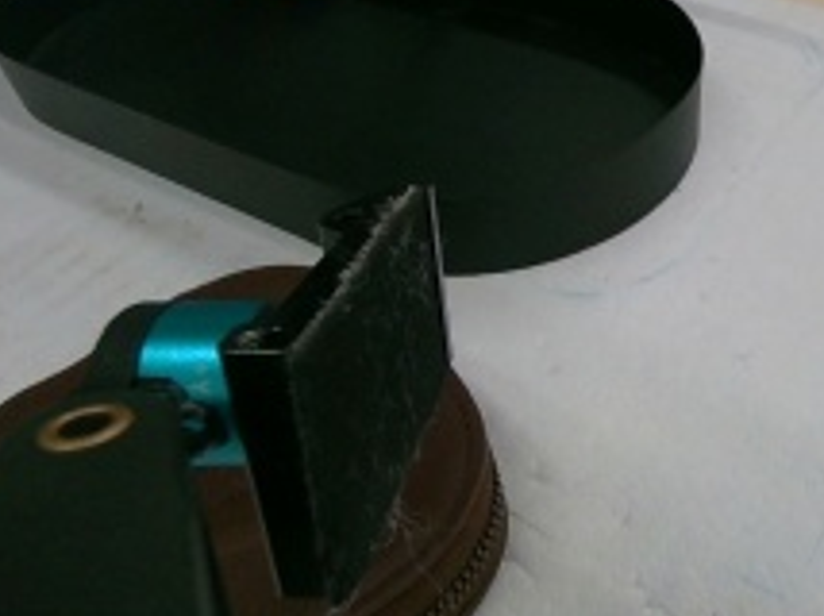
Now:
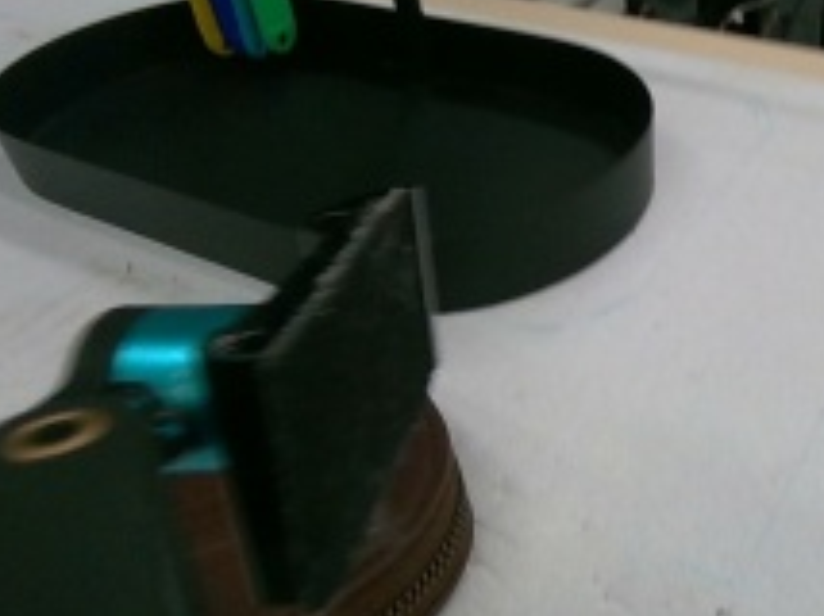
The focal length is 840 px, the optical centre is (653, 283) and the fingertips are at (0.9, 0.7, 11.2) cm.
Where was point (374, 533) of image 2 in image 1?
[394, 527]
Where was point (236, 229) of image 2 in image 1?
[254, 173]
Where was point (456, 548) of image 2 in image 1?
[491, 547]
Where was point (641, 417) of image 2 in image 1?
[685, 402]
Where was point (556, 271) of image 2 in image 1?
[595, 233]
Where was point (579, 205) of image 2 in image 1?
[621, 162]
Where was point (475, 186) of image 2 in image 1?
[507, 131]
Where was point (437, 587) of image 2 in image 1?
[471, 589]
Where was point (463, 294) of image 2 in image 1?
[495, 257]
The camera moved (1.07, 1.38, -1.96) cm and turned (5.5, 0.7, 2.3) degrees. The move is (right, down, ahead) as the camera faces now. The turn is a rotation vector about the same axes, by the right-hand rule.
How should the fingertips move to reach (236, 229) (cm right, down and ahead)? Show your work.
Match in image 1: (254, 173)
Lens distortion: small
Without the rotation = (254, 173) rotated by (-5.5, -0.7, -2.3) degrees = (242, 270)
Shift in y = 270 - 229 = 41 px
Pixels from centre = 270 - 283 = -13 px
Depth = (focal length · move down - pixels from centre · move ahead) / shift = (840 · 1.38 - (-13) · (-1.96)) / 41 = (1159.2 - 25.48) / 41 = 1133.72 / 41 = 27.7 cm
Right of the camera = (x - centre x) · depth / focal length = (236 - 653) · 27.7 / 840 = -13.8 cm
Down from the camera = (y - centre y) · depth / focal length = (229 - 283) · 27.7 / 840 = -1.8 cm
From the fingertips = (right, down, depth) - fingertips = (-13.8, -1.8, 27.7) - (0.9, 0.7, 11.2) = (-14.7, -2.5, 16.5) cm
If I closed now, would that point be between the fingertips? no
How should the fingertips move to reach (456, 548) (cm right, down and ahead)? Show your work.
Match in image 1: (491, 547)
Lens distortion: small
Without the rotation = (491, 547) rotated by (-5.5, -0.7, -2.3) degrees = (487, 646)
Shift in y = 646 - 548 = 98 px
Pixels from centre = 646 - 283 = 363 px
Depth = (focal length · move down - pixels from centre · move ahead) / shift = (840 · 1.38 - 363 · (-1.96)) / 98 = (1159.2 - (-711.48)) / 98 = 1870.68 / 98 = 19.1 cm
Right of the camera = (x - centre x) · depth / focal length = (456 - 653) · 19.1 / 840 = -4.5 cm
Down from the camera = (y - centre y) · depth / focal length = (548 - 283) · 19.1 / 840 = 6.0 cm
From the fingertips = (right, down, depth) - fingertips = (-4.5, 6.0, 19.1) - (0.9, 0.7, 11.2) = (-5.4, 5.3, 7.9) cm
If I closed now, would that point be between the fingertips? no
